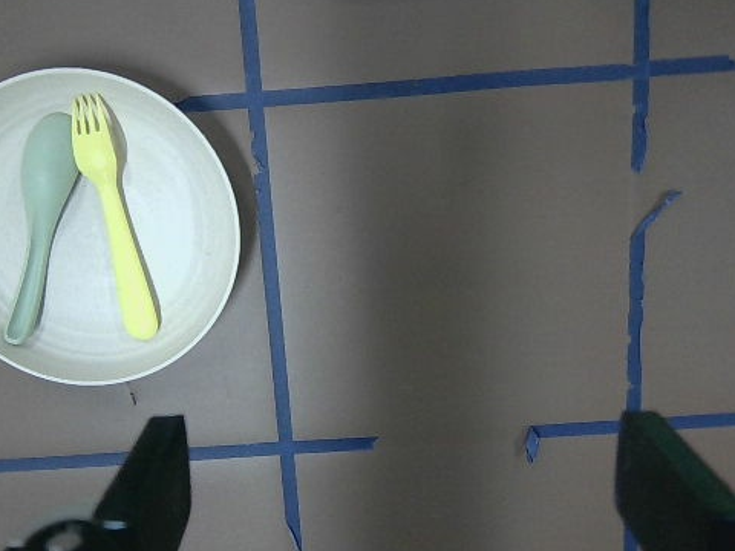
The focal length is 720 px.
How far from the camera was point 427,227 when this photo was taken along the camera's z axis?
1.521ft

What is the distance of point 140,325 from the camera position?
1.521 ft

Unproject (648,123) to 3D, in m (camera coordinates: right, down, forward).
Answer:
(0.175, -0.095, 0.449)

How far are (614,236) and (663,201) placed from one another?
0.122 feet

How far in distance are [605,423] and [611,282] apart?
0.330 ft

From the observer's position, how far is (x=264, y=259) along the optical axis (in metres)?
0.47

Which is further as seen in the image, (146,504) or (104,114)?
(104,114)

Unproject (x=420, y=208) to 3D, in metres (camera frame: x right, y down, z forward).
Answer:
(0.034, -0.043, 0.460)

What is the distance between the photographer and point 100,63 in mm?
438

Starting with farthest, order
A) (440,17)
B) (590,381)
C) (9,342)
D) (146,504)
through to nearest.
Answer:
(590,381), (9,342), (440,17), (146,504)

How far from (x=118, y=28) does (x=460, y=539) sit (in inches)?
16.34

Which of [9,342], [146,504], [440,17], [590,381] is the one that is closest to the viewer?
[146,504]

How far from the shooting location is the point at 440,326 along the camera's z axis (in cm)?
48.1

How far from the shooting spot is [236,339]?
1.585 ft

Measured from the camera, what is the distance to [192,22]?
431 mm

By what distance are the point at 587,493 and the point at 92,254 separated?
378mm

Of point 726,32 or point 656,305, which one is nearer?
point 726,32

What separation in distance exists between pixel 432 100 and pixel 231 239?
15.2 cm

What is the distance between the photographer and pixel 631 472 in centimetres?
13.9

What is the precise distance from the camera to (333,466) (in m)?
0.51

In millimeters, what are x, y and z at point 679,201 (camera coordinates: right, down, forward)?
(199, -48, 462)

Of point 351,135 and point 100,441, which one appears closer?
point 351,135

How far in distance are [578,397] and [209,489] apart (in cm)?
26.5
